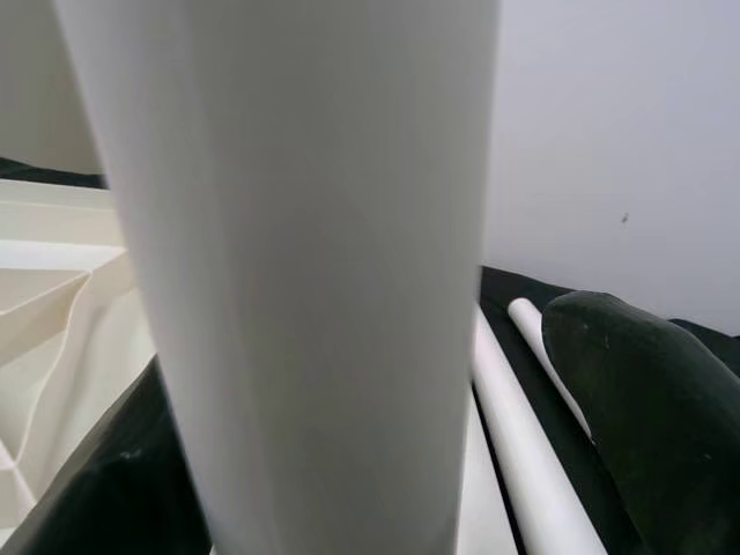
### I want to know how far the spot at x=560, y=197 is from the camera. Measure in millimeters. Roughly is fine. Say it as you would aloud.
five hundred twenty-eight millimetres

### What's the z-distance of the spot at x=317, y=453 from the camera? Measure in millimeters. Roughly is fine. Say it as you would aloud.
sixty-one millimetres

### Depth reading at the spot at x=121, y=41? Measure in millimeters. Roughly is fine. Say it as you would aloud.
fifty-seven millimetres

### Which is closest to the camera between the spot at x=590, y=108 and the spot at x=39, y=343?
the spot at x=39, y=343

